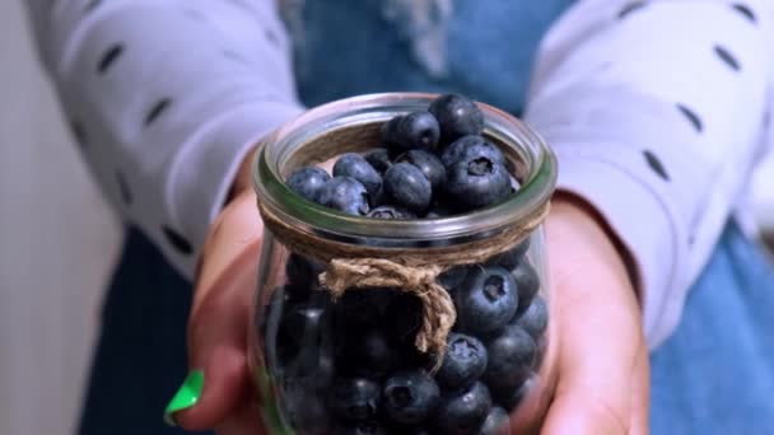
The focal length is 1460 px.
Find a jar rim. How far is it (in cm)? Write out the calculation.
Position in the image: (397, 228)
Edges: (252, 169), (555, 179)
Span in the image = √((555 - 252)² + (179 - 169)²) = 303 px
True span ≈ 7.6 cm
Distance from the camera = focal length × true span / span in the image = 1460 × 7.6 / 303 = 36.6 cm
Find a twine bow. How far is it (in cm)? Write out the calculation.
Position in the image: (401, 283)
Edges: (332, 260), (455, 321)
Span in the image = √((455 - 332)² + (321 - 260)²) = 137 px
True span ≈ 3.2 cm
Distance from the camera = focal length × true span / span in the image = 1460 × 3.2 / 137 = 34.1 cm
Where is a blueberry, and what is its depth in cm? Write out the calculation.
Position in the image: (509, 359)
Edges: (495, 393), (522, 328)
Span in the image = √((522 - 495)² + (393 - 328)²) = 70 px
True span ≈ 1.7 cm
Distance from the camera = focal length × true span / span in the image = 1460 × 1.7 / 70 = 35.5 cm
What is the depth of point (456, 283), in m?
0.351
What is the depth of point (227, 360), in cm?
40.2
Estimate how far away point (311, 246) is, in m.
0.352
